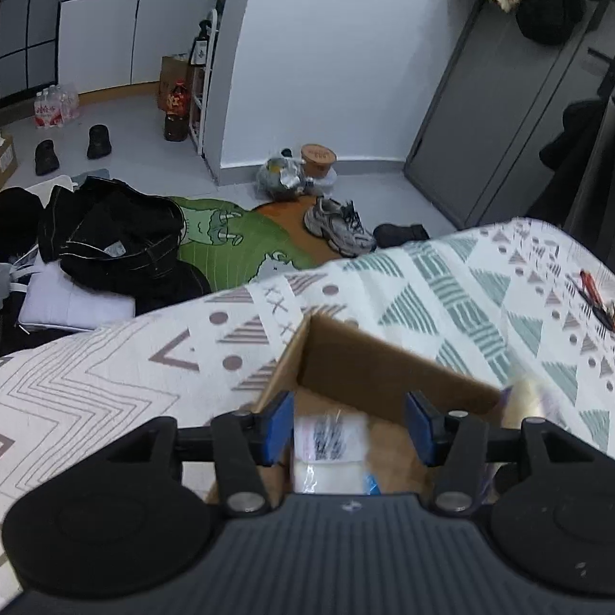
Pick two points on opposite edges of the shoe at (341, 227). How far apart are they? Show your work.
Real size ≈ 14.2 cm
Endpoints: (329, 245), (354, 210)
Apparent size = √((354 − 329)² + (245 − 210)²) = 43 px
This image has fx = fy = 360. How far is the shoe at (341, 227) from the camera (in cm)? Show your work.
Depth = focal length × real size / apparent size = 360 × 14.2 / 43 = 118.9 cm
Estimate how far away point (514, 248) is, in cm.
56.3
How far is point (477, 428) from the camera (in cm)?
9.0
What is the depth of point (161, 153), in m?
1.278
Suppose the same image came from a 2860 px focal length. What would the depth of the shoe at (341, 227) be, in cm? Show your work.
Depth = focal length × real size / apparent size = 2860 × 14.2 / 43 = 944.5 cm
